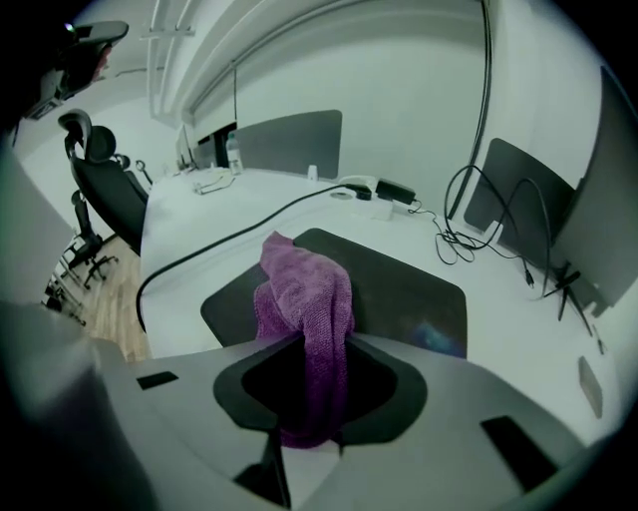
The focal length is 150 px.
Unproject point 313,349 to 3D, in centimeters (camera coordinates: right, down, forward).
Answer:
(-0.6, 6.1, 8.8)

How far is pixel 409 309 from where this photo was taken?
14.1 cm

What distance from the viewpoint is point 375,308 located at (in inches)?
5.59

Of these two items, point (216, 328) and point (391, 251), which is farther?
point (391, 251)

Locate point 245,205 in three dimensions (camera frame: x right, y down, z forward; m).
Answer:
(-0.196, -0.129, 0.349)

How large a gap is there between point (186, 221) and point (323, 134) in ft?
1.60

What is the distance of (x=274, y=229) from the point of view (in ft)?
0.85

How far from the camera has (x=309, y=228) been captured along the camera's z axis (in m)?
0.27

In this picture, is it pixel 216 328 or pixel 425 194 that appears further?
pixel 425 194

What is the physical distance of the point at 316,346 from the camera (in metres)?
0.09

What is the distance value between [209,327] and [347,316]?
12.9cm

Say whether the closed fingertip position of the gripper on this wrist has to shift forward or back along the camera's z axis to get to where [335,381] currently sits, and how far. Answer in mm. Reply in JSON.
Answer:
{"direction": "back", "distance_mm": 22}

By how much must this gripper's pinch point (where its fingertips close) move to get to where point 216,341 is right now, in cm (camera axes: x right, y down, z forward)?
(-8.8, 2.5, 0.2)

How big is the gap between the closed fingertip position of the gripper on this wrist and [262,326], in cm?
4.8

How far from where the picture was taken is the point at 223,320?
0.12 meters

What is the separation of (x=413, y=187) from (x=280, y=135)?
0.61 metres

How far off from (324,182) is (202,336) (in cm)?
56.5

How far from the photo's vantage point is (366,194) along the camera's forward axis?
306mm

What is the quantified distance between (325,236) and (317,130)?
44.9 centimetres

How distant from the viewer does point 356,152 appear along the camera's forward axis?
25.27 inches

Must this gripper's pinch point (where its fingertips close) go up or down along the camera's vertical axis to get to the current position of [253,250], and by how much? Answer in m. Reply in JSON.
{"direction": "up", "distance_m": 0.061}

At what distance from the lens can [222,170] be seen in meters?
0.90

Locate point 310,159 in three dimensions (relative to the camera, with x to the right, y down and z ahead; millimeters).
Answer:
(-46, -365, 514)

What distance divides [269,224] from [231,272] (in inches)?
5.15

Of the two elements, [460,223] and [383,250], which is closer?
[383,250]

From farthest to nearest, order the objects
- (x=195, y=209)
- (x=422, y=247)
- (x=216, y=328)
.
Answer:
1. (x=195, y=209)
2. (x=422, y=247)
3. (x=216, y=328)

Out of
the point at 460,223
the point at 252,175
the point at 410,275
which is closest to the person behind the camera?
the point at 410,275
